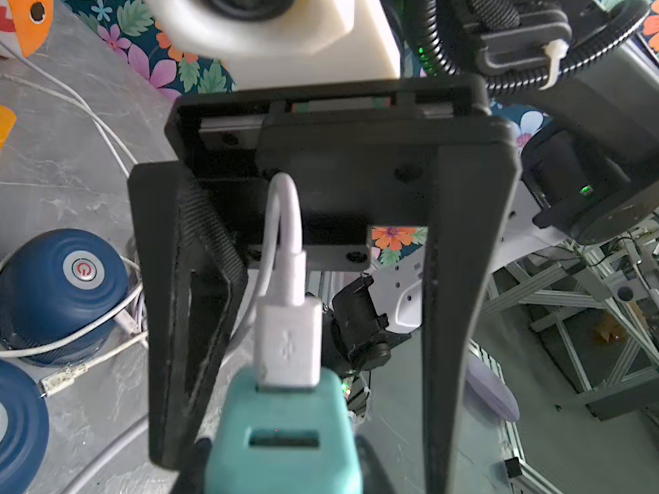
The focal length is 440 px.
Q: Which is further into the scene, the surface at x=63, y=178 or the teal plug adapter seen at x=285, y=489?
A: the surface at x=63, y=178
